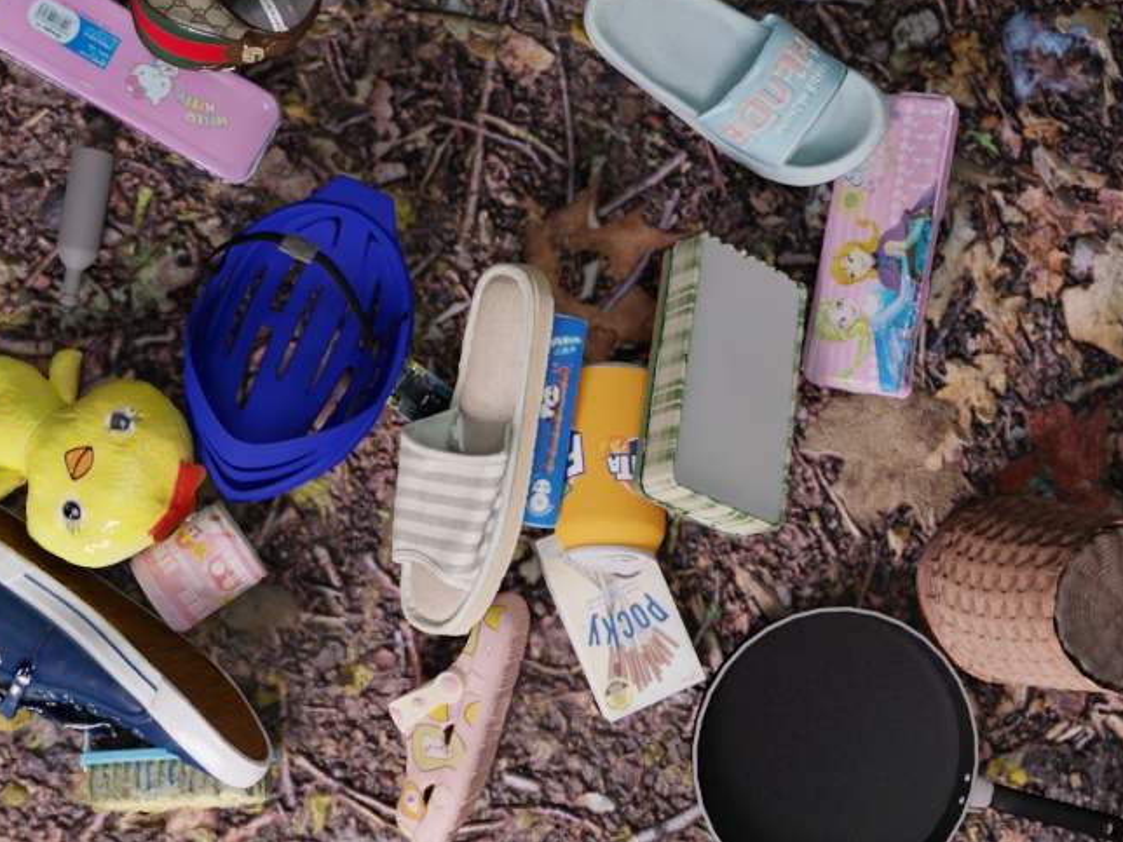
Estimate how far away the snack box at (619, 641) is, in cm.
120.9
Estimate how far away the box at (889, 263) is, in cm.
123.8
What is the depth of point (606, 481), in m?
1.125
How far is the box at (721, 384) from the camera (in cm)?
116.2
